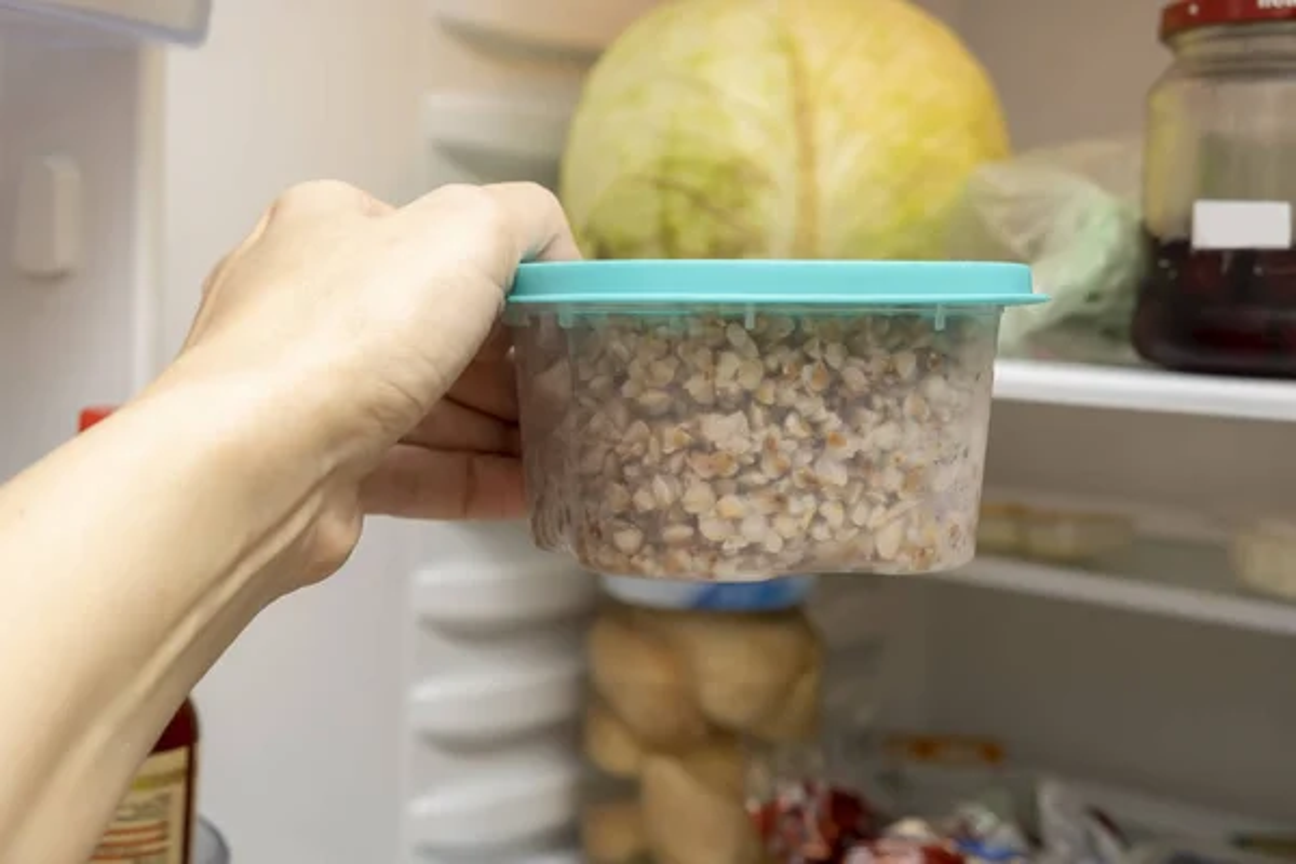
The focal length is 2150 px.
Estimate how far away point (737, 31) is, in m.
0.82
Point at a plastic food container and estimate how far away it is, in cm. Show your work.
Location: (757, 413)
Edge pixels: (523, 417), (986, 405)
Size in pixels = √((986 - 523)² + (417 - 405)²) = 463 px
Actual size ≈ 12.3 cm
Distance from the camera = focal length × actual size / size in pixels = 2150 × 12.3 / 463 = 57.1 cm
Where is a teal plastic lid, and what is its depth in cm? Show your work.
Location: (772, 286)
Edge pixels: (517, 281), (1044, 294)
Size in pixels = √((1044 - 517)² + (294 - 281)²) = 527 px
Actual size ≈ 13.8 cm
Distance from the camera = focal length × actual size / size in pixels = 2150 × 13.8 / 527 = 56.3 cm
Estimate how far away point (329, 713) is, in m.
0.84
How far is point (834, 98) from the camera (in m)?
0.81
